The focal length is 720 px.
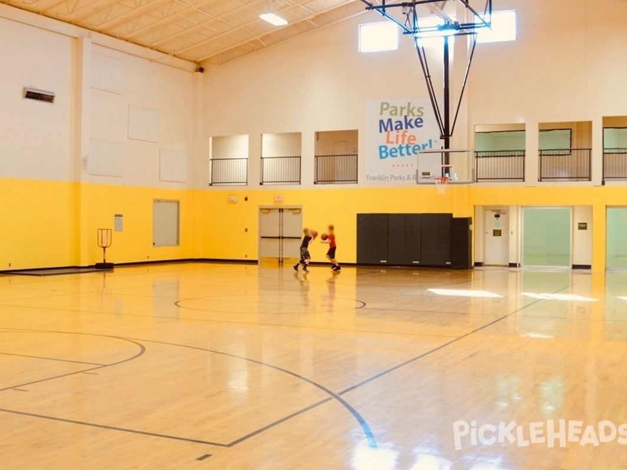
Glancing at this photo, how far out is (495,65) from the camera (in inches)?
1034

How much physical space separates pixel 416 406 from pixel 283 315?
262 inches

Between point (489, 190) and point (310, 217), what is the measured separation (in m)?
7.08

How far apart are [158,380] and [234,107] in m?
23.6

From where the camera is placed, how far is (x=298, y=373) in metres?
7.78

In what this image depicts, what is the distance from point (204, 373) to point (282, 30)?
23184 mm

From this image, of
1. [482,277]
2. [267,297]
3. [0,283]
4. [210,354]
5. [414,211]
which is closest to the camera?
[210,354]

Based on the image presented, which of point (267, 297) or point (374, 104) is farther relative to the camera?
point (374, 104)

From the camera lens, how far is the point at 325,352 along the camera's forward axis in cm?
907

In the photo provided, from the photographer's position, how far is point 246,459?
488 centimetres

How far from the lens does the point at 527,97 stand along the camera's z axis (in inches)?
1020

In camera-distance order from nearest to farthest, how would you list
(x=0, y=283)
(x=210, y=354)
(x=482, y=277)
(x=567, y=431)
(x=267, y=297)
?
(x=567, y=431) → (x=210, y=354) → (x=267, y=297) → (x=0, y=283) → (x=482, y=277)

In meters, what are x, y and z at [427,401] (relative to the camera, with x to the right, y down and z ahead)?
(1.04, 1.52, 6.54)

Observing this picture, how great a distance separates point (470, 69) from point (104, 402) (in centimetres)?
2293

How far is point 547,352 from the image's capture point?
9058 millimetres

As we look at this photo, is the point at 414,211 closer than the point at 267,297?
No

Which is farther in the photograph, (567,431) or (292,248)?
(292,248)

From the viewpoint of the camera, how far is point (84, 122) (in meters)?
24.5

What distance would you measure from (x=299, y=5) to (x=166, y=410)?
72.9 ft

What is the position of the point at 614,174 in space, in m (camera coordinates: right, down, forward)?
(10.95, -2.19, 26.09)

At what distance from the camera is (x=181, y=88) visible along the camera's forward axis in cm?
2964

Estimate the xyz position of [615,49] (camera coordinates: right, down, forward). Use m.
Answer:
(10.50, -6.47, 24.93)

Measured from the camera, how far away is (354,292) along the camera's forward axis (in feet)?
57.0
